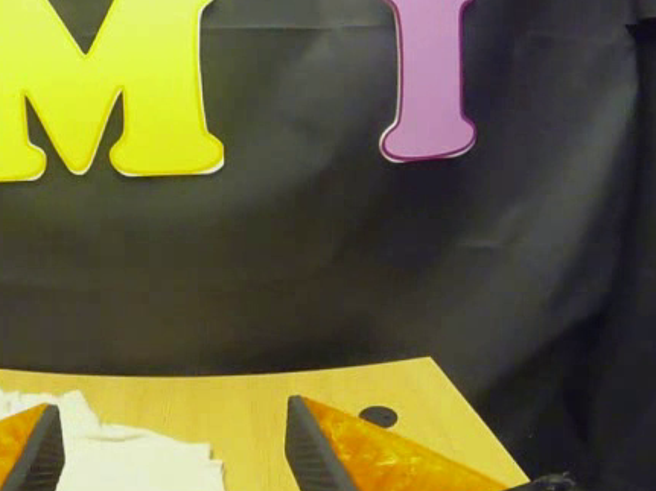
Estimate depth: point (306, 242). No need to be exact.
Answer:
696 mm
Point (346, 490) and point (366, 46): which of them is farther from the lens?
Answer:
point (366, 46)
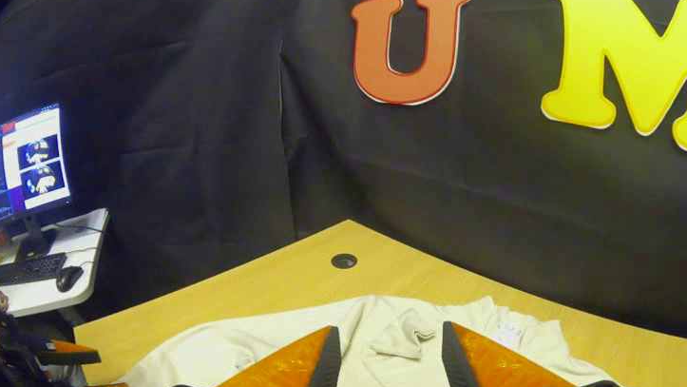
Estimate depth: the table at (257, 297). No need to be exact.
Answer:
532 mm
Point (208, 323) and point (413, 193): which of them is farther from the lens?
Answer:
point (413, 193)
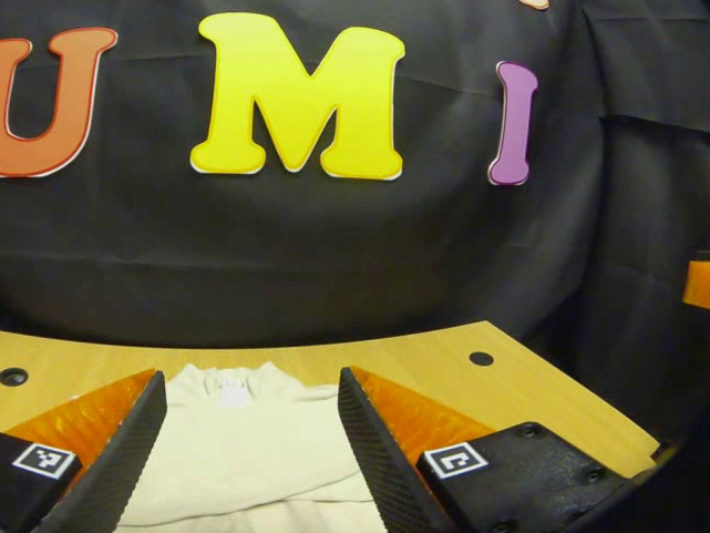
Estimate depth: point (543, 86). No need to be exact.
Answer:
629 mm
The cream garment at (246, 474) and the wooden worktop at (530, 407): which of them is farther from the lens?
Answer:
the wooden worktop
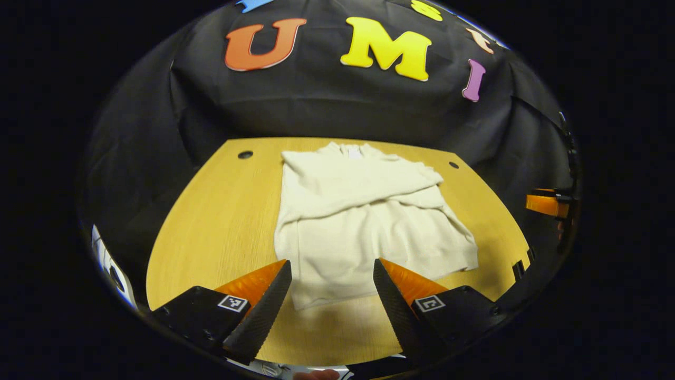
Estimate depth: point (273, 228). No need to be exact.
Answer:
279 mm
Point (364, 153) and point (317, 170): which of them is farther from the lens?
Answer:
point (364, 153)
